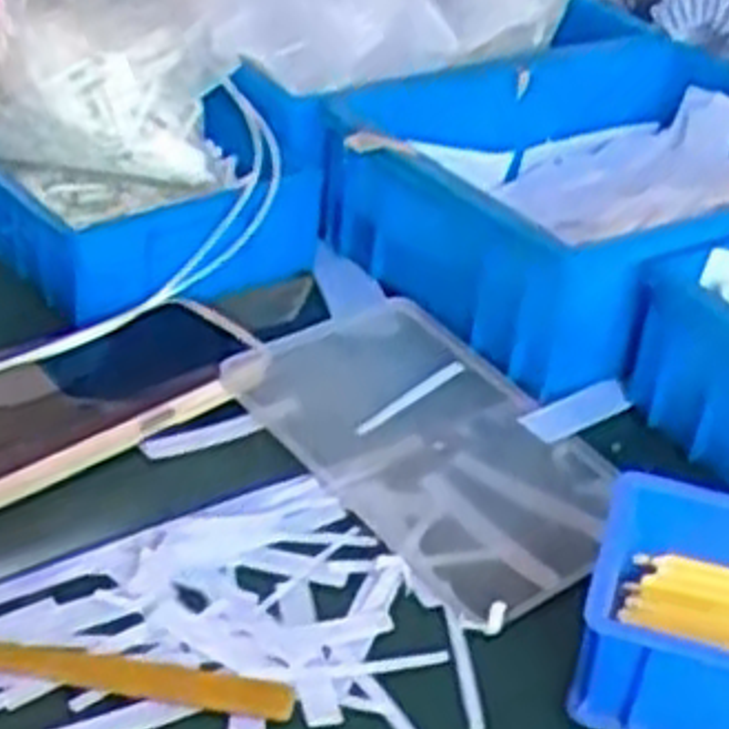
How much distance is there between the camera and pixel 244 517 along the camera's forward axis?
1.909 ft

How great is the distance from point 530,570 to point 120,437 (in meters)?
0.188

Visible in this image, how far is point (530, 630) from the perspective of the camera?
21.47 inches

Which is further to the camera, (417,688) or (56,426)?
(56,426)

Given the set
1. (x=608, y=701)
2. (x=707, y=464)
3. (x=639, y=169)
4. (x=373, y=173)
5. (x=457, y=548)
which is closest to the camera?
(x=608, y=701)

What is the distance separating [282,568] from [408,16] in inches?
13.75

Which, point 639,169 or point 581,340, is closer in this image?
point 581,340

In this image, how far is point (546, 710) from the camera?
0.511m

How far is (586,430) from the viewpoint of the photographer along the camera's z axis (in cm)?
64.9

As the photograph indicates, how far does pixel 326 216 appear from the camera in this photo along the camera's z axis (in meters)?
0.742

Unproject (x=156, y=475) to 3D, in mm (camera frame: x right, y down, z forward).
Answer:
(-92, 49, 602)

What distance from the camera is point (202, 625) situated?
532 mm

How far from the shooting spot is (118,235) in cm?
67.1

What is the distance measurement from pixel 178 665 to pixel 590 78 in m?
0.513

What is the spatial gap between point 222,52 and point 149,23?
4.3cm

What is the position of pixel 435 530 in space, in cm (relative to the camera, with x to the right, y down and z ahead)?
(3.0, 7.1, 58.5)

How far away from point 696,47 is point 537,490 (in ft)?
1.302

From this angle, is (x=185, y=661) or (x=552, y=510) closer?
(x=185, y=661)

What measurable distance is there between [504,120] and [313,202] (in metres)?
0.156

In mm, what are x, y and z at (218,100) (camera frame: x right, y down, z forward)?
(-81, -145, 766)

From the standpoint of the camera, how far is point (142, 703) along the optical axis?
0.493 meters

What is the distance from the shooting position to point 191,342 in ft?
2.185

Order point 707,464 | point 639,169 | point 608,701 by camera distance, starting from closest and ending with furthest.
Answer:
point 608,701
point 707,464
point 639,169
